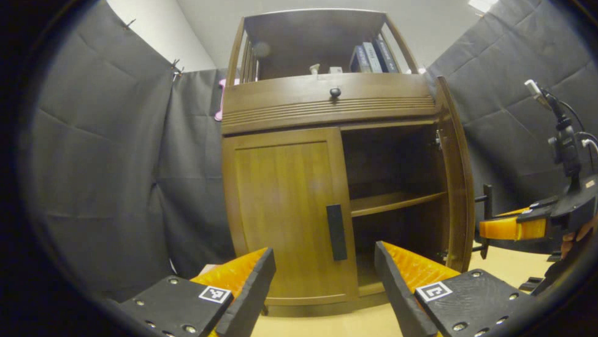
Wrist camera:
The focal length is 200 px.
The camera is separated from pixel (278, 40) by 75.7 cm.
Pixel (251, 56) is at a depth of 77.8 cm.
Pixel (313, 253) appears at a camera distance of 42.5 cm.
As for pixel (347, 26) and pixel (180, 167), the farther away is pixel (180, 167).
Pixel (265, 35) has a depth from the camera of 71.9 cm.
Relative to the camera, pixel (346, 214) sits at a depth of 42.4 cm.
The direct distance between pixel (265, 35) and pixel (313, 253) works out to 99.1 cm.
